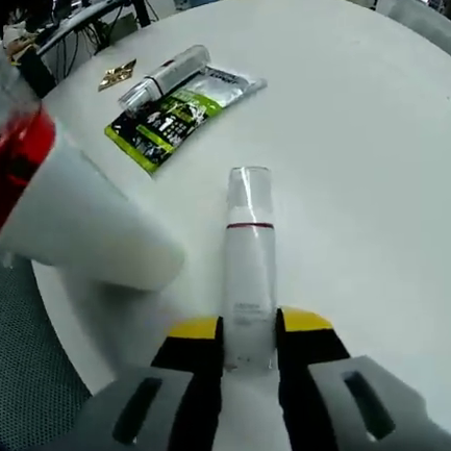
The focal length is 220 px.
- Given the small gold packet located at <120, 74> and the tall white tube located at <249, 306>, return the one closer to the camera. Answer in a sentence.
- Of the small gold packet located at <120, 74> and the tall white tube located at <249, 306>, the camera is closer to the tall white tube.
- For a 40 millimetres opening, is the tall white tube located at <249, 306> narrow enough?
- yes
